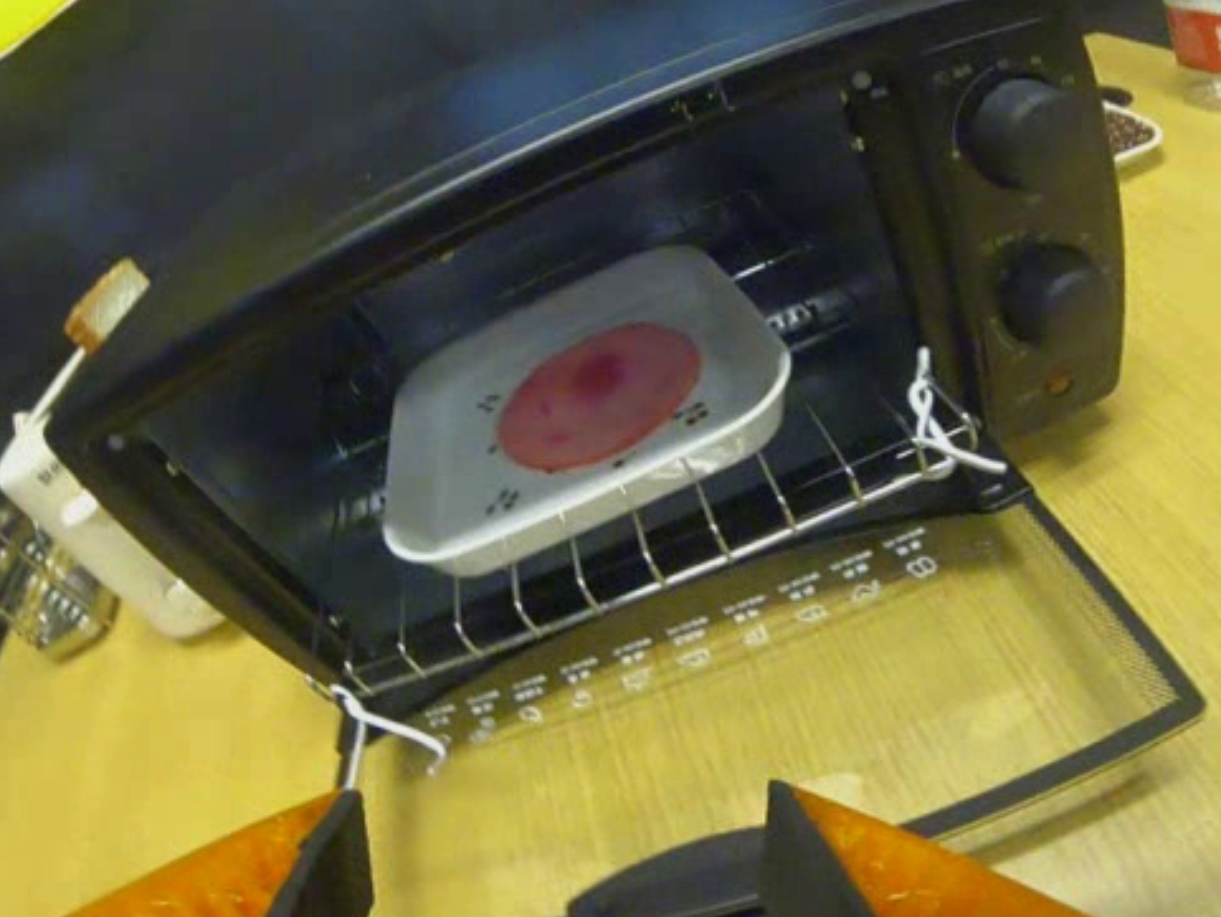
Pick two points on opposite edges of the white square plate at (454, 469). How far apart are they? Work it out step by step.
Real size: about 15.3 cm
Opposite edges: (384, 497), (767, 323)
Size in the image = sqrt((767 - 384)^2 + (497 - 323)^2) = 421 px
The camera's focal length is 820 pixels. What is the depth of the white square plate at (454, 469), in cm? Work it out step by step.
Depth = focal length * real size / size in the image = 820 * 15.3 / 421 = 29.8 cm
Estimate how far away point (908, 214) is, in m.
0.203
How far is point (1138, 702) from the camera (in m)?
0.187
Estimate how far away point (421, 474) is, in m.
0.295
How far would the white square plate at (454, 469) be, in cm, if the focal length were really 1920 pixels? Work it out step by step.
Depth = focal length * real size / size in the image = 1920 * 15.3 / 421 = 69.8 cm
